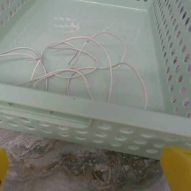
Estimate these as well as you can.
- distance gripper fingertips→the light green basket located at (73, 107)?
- About 33 mm.
